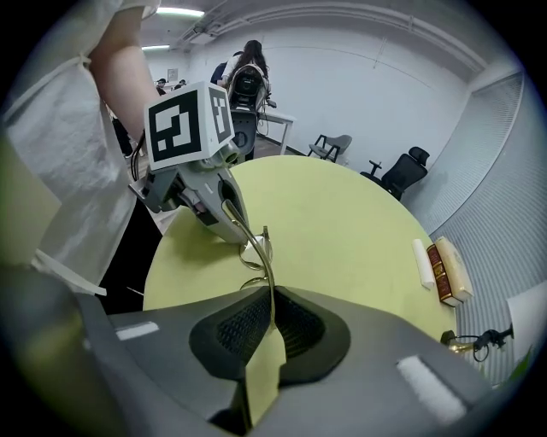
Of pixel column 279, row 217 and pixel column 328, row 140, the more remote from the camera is pixel column 328, row 140.
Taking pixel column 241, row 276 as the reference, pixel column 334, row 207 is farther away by 16 cm.
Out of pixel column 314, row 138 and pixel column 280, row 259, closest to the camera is pixel column 280, row 259.
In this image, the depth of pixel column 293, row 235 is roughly 24 cm.
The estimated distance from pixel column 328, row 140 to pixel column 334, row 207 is 206 cm.
